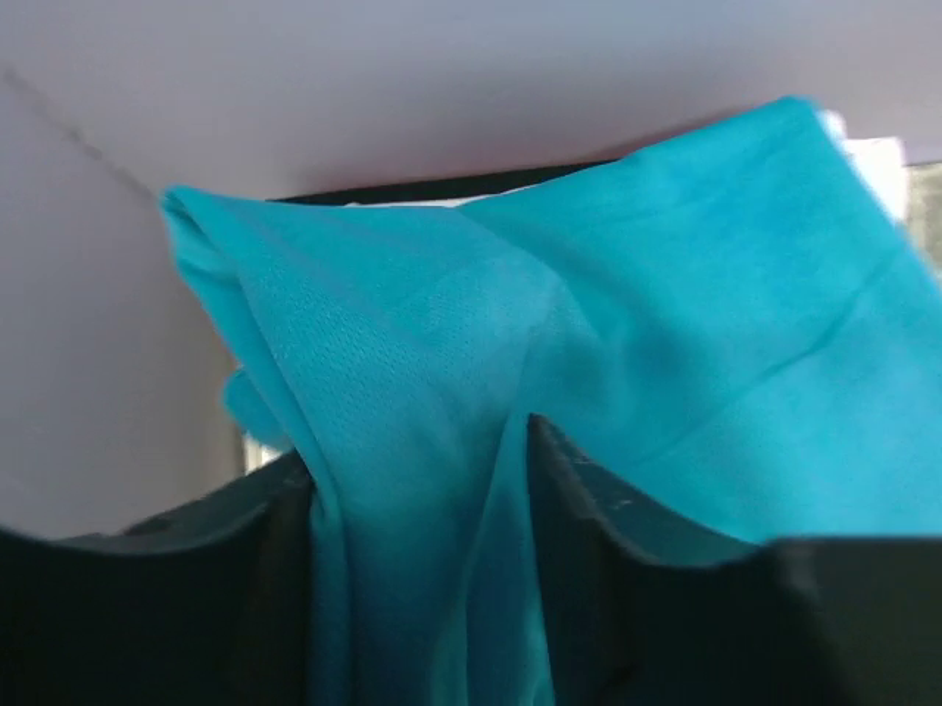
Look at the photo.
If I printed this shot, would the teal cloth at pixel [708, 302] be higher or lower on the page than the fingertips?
higher
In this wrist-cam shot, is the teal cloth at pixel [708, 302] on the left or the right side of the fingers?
right
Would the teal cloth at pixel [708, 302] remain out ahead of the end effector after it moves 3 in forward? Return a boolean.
false
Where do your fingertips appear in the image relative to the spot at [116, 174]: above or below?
below
